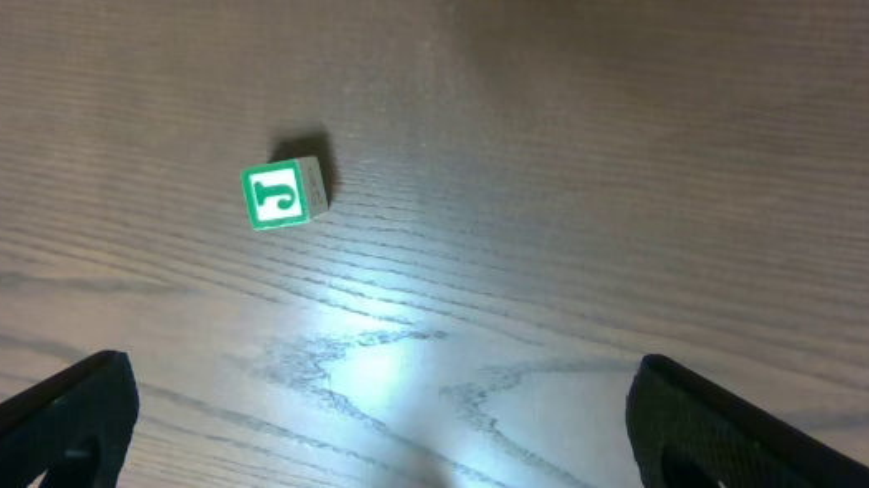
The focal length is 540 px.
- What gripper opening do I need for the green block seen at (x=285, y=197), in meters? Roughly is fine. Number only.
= 0.04
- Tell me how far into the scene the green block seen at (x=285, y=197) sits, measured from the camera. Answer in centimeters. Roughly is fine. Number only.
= 25
